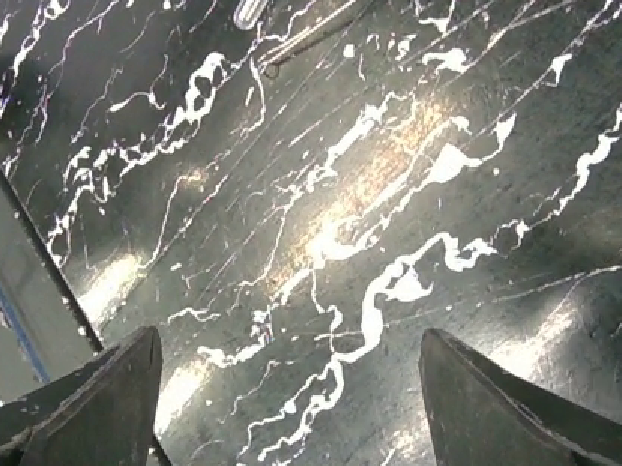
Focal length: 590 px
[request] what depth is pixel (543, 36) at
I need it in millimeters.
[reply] 259
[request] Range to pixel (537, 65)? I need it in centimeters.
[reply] 26.0
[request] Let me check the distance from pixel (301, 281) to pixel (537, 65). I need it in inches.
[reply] 6.1
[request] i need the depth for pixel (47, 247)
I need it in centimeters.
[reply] 43.2
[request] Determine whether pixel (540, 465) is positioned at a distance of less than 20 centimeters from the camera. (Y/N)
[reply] Y.
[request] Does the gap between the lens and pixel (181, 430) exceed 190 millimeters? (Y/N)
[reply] Y.
